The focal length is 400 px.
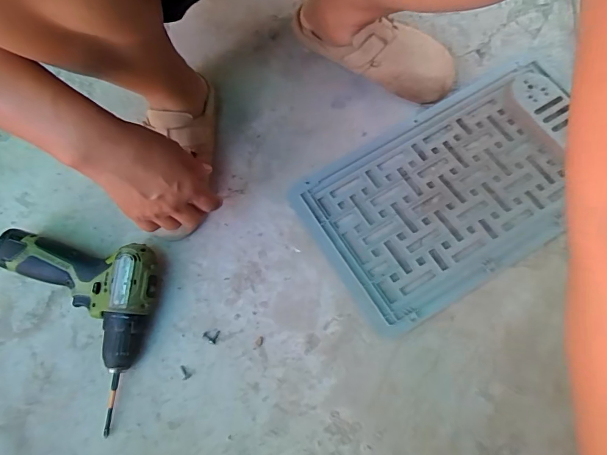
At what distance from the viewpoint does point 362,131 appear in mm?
573

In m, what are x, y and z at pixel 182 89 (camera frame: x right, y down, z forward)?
(-0.141, -0.160, 0.454)

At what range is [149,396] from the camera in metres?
0.441

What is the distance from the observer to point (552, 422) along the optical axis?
439 mm

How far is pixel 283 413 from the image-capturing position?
0.439 m

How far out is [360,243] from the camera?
0.511 metres

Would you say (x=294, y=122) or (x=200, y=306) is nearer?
(x=200, y=306)

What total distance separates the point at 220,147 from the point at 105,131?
0.815ft

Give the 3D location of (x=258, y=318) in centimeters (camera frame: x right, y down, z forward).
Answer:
(-5.4, 10.8, 47.7)

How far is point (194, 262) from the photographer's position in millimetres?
507

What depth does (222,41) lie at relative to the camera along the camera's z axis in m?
0.639

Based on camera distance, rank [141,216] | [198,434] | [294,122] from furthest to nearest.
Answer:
[294,122] → [198,434] → [141,216]

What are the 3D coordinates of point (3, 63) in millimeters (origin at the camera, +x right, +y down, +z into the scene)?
(-221, -121, 279)

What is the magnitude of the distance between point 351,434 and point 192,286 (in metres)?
0.248

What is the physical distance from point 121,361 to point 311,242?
0.259m

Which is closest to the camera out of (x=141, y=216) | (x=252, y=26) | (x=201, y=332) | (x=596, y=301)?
(x=596, y=301)

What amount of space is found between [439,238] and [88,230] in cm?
45.2

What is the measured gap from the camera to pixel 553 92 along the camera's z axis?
1.869 feet

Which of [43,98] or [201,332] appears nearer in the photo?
[43,98]

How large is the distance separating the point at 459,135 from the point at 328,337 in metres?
0.327

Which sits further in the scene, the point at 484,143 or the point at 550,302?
the point at 484,143

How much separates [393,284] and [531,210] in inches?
8.13

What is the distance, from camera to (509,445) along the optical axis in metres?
0.432
